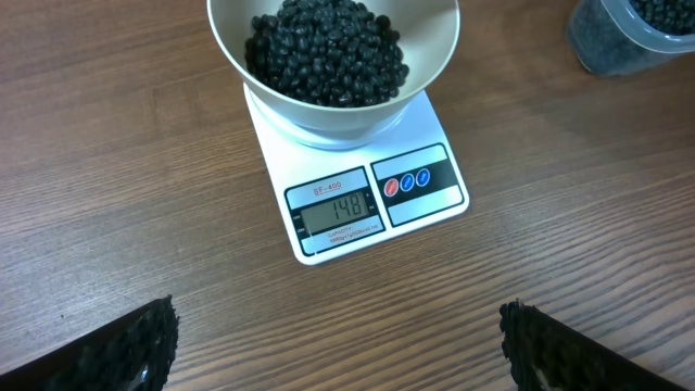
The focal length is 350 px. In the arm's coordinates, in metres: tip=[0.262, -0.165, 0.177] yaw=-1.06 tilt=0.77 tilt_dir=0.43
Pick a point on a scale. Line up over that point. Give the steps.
Scale: at (367, 183)
Where the gripper would land: (325, 313)
Gap right in the picture ≈ 0.030 m
Gap up in the picture ≈ 0.101 m
Picture right, in the arm's axes = (cos(yaw), sin(yaw)) = (cos(-1.06), sin(-1.06)) = (0.489, -0.872)
Picture up, in the arm's axes = (-sin(yaw), cos(yaw)) = (0.872, 0.489)
Move = gap right × picture right + gap up × picture up = 0.030 × (0.489, -0.872) + 0.101 × (0.872, 0.489) = (0.103, 0.023) m
Goal = tip + move = (0.262, -0.165) + (0.103, 0.023) = (0.365, -0.142) m
Length of the move = √(0.103² + 0.023²) = 0.106 m
Lined up to begin with (within 0.02 m)? 0.106 ≥ 0.02, so no
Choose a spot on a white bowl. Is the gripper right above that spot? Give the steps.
White bowl: at (426, 20)
Where the gripper would land: (325, 313)
Gap right in the picture ≈ 0.070 m
Gap up in the picture ≈ 0.220 m
Picture right, in the arm's axes = (cos(yaw), sin(yaw)) = (cos(-1.06), sin(-1.06)) = (0.489, -0.872)
Picture up, in the arm's axes = (-sin(yaw), cos(yaw)) = (0.872, 0.489)
Move = gap right × picture right + gap up × picture up = 0.070 × (0.489, -0.872) + 0.220 × (0.872, 0.489) = (0.226, 0.047) m
Goal = tip + move = (0.262, -0.165) + (0.226, 0.047) = (0.488, -0.118) m
Length of the move = √(0.226² + 0.047²) = 0.231 m
Lined up (within 0.02 m)? 0.231 ≥ 0.02, so no
